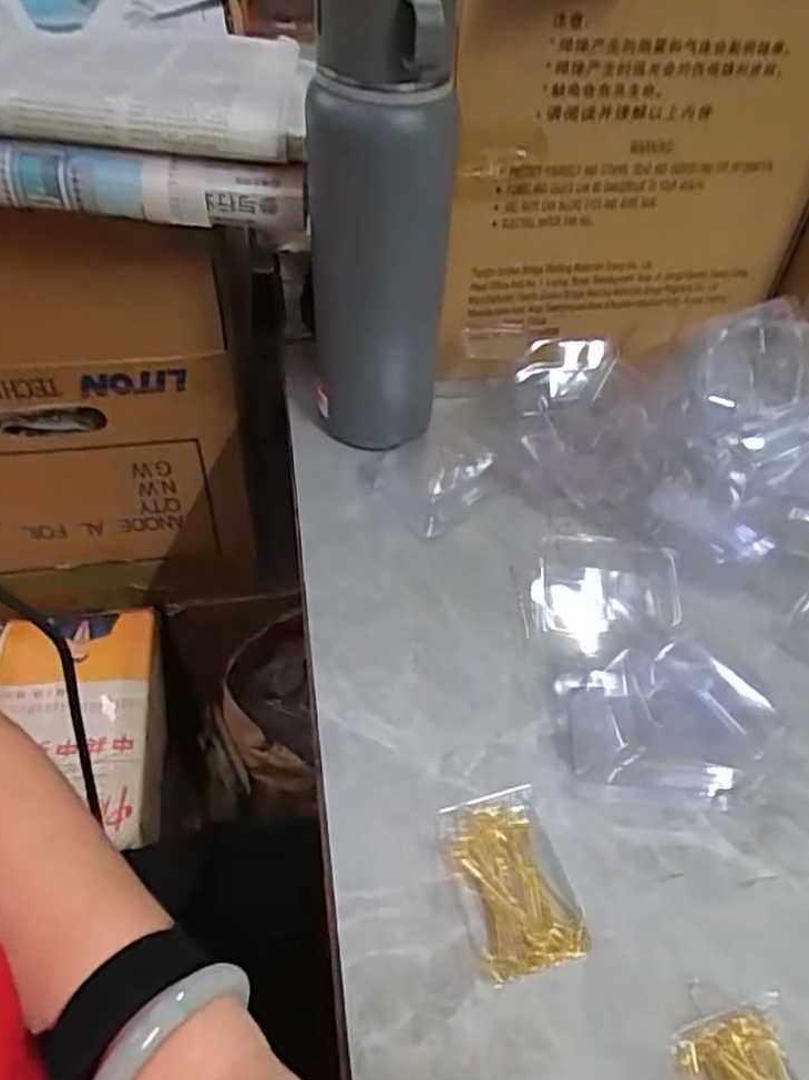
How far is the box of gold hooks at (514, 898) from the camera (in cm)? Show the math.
Opposite edges: (481, 798), (541, 971)
True span ≈ 8.3 cm
Apparent span = √((541 − 481)² + (971 − 798)²) = 183 px
Focal length ≈ 740 px
Depth = focal length × true span ÷ apparent span = 740 × 8.3 ÷ 183 = 33.6 cm
